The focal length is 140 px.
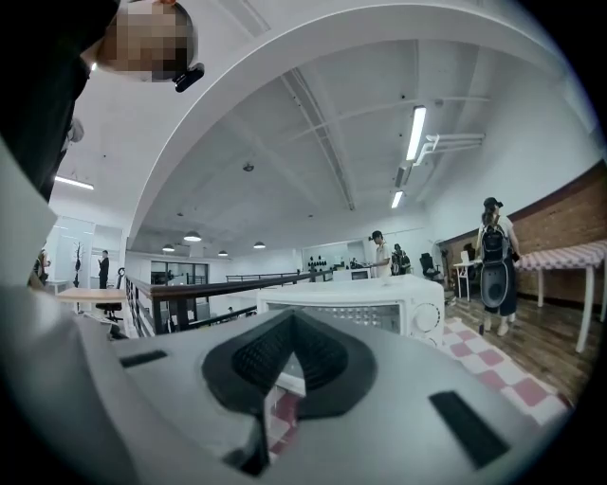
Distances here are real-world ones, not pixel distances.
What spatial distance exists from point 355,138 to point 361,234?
3.860m

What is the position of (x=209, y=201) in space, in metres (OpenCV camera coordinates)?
(-2.982, -1.399, 4.344)

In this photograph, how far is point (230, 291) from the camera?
0.985 meters

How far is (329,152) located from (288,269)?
4552 millimetres

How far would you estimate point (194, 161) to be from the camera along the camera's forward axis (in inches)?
103.29

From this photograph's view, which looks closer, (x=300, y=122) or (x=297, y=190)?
(x=300, y=122)

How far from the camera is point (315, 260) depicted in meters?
5.970

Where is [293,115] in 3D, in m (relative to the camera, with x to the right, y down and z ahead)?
(-0.054, -2.159, 1.954)

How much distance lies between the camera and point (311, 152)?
113.19 inches

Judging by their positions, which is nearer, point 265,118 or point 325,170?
point 265,118

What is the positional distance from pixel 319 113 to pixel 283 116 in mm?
628

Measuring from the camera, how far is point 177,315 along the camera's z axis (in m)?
0.643

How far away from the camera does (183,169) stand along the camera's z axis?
2738 mm

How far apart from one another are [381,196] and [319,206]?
95.72 inches

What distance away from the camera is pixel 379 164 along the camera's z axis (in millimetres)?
3092

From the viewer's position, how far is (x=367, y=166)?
126.15 inches

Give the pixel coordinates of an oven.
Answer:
(357, 306)

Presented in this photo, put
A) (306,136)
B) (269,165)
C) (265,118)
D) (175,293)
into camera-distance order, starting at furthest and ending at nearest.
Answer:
(269,165) → (306,136) → (265,118) → (175,293)
